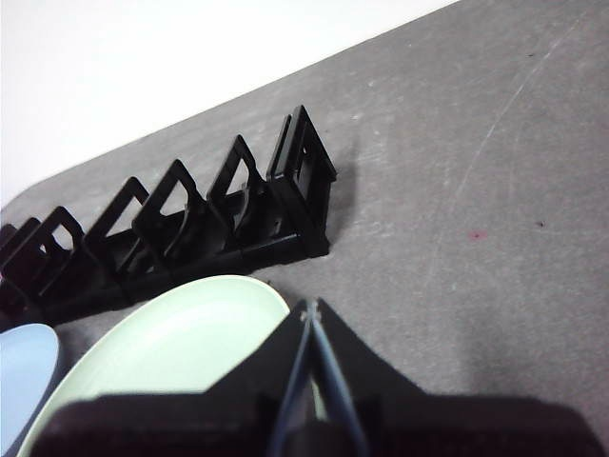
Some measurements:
Is the green plate at x=181, y=338 leftward or rightward of the gripper? -> Left
In the wrist camera's image, what's the vertical gap between the green plate at x=181, y=338 and the gripper's pointing direction? -> Down: 124 mm
Distance from the jaw tips to the green plate at x=181, y=338 along the approach axis? -> 158 mm
